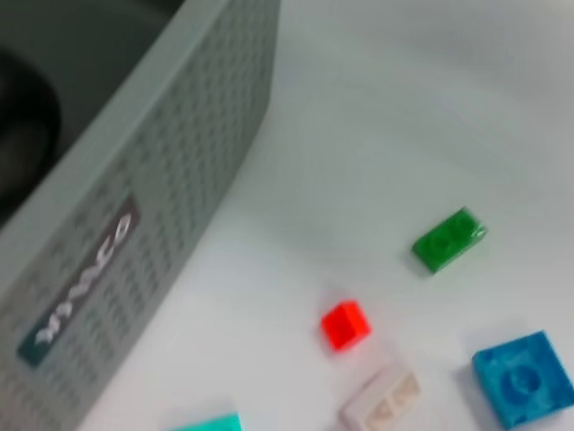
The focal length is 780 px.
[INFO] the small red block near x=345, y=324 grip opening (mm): 18
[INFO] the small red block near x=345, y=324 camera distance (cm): 32.4
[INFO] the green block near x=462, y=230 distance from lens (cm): 35.1
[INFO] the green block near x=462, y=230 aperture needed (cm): 1.6
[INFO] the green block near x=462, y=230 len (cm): 3.3
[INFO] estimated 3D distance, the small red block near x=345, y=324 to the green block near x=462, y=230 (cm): 7.2
